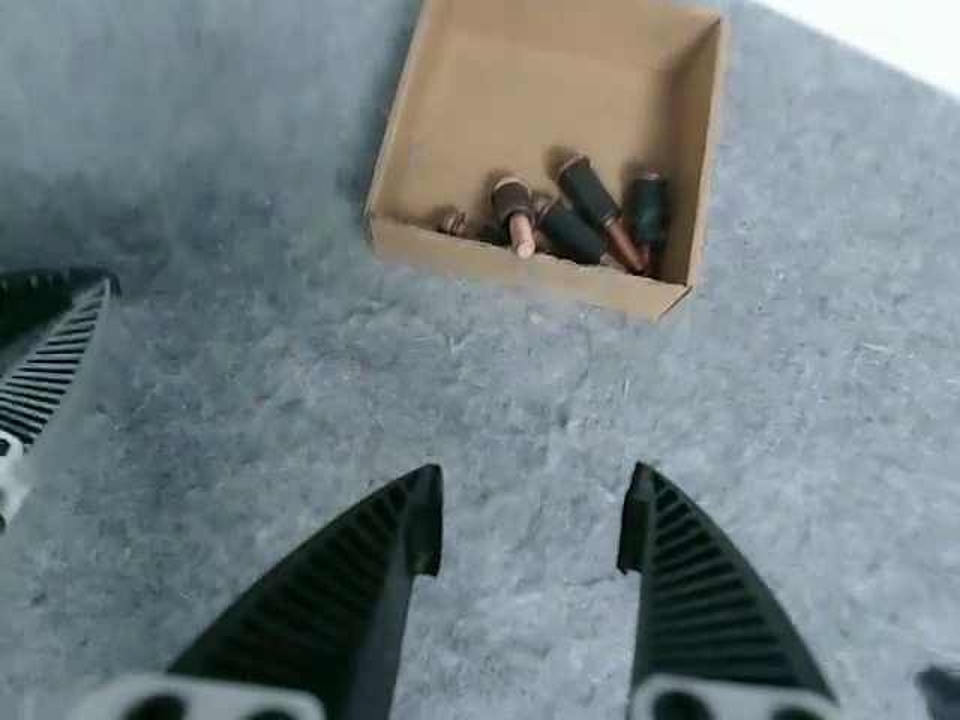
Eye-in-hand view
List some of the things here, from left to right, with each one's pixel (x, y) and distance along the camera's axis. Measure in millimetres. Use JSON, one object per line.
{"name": "cardboard box", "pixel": [486, 87], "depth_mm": 377}
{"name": "black copper cylindrical part", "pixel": [510, 195], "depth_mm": 332}
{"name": "black copper cylindrical part", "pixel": [572, 237], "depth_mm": 334}
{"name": "black copper cylindrical part", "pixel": [576, 179], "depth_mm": 348}
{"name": "black copper cylindrical part", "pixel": [648, 209], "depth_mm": 349}

